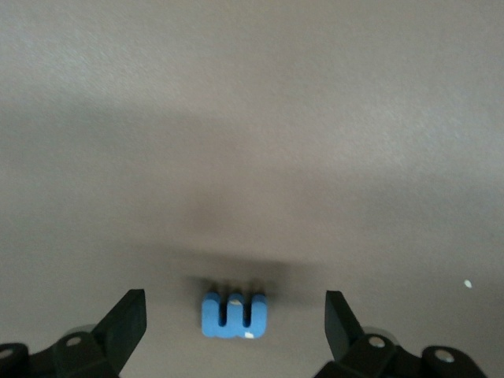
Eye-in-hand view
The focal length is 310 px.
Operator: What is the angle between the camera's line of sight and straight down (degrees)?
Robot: ~10 degrees
